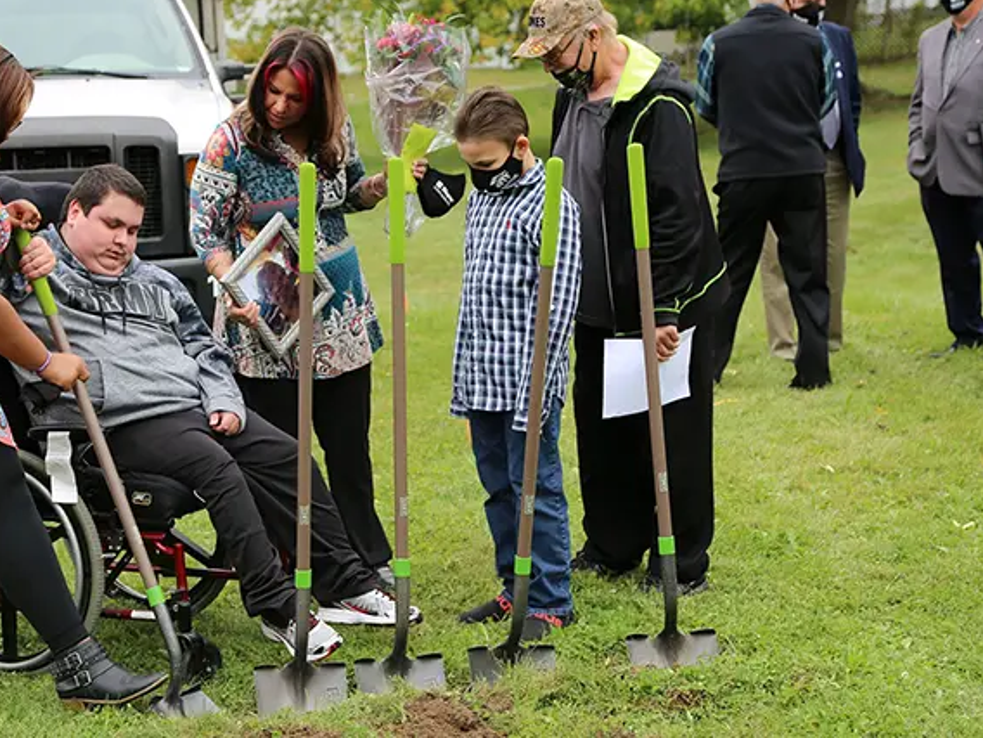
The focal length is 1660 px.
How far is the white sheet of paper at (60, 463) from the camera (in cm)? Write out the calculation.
Endpoints: (55, 431), (65, 504)
True size ≈ 20.9 cm
Size in pixels = √((65 − 55)² + (504 − 431)²) = 74 px
Distance from the camera = focal length × true size / size in pixels = 1660 × 20.9 / 74 = 468.8 cm
